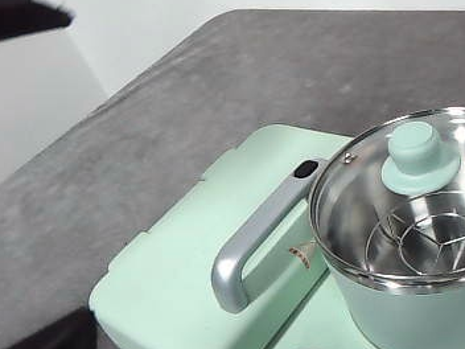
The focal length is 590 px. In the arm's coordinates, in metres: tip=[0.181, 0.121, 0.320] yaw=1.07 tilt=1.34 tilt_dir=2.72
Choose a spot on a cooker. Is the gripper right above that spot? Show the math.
Cooker: pixel (184, 276)
Going straight down, the gripper lands: below the image
Gap right in the image ≈ -0.169 m
Gap up in the image ≈ 0.263 m
Image right, in the arm's axes = (cos(yaw), sin(yaw)) = (cos(1.07), sin(1.07)) = (0.480, 0.877)
Image up, in the arm's axes = (-sin(yaw), cos(yaw)) = (-0.877, 0.480)
Move = gap right · image right + gap up · image up = -0.169 · (0.480, 0.877) + 0.263 · (-0.877, 0.480) = (-0.312, -0.022) m
Target = tip + move = (0.181, 0.121) + (-0.312, -0.022) = (-0.131, 0.099) m
Distance to move = √((-0.312)² + (-0.022)²) = 0.313 m
Lined up (within 0.02 m)? 0.313 ≥ 0.02, so no
